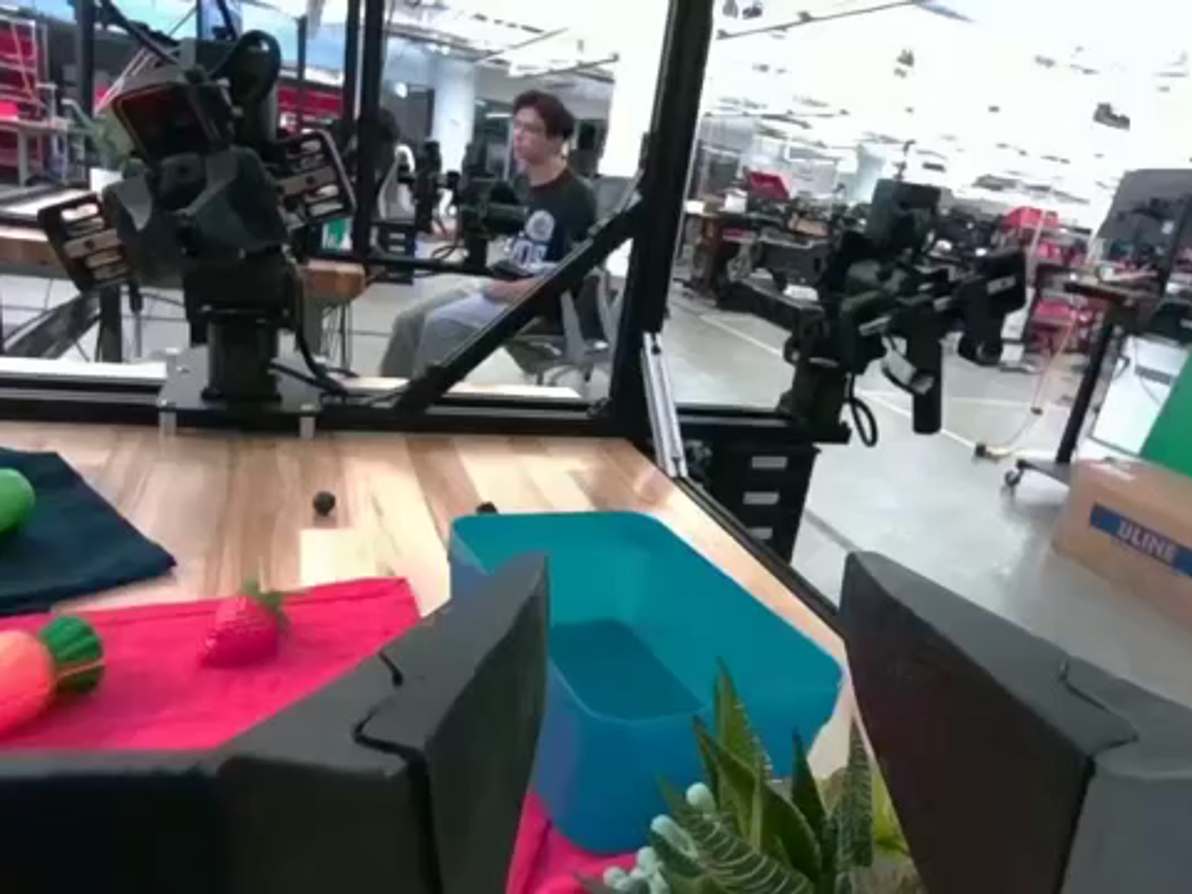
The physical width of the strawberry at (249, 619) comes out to 3.1 cm.
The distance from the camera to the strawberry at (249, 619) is 39.4 cm.
